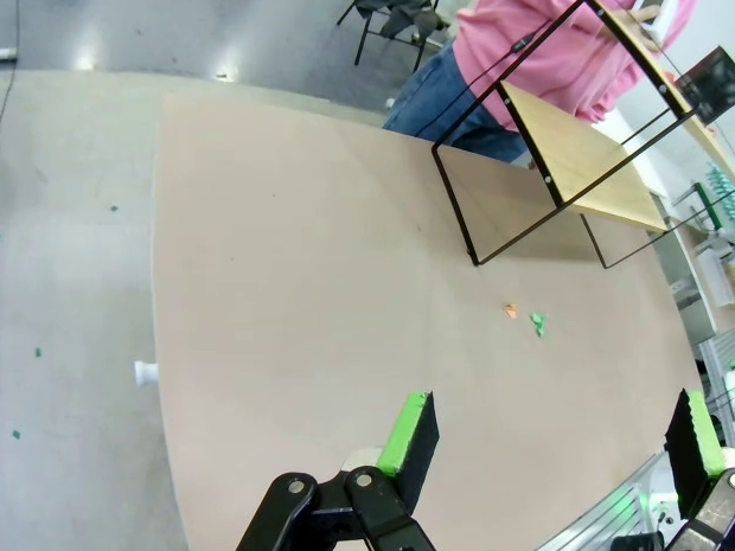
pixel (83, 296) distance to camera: 106.8 cm.
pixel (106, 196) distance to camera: 126.0 cm.
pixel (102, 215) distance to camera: 122.0 cm.
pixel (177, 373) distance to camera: 34.0 cm.
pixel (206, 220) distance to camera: 44.6 cm.
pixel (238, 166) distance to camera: 51.8 cm.
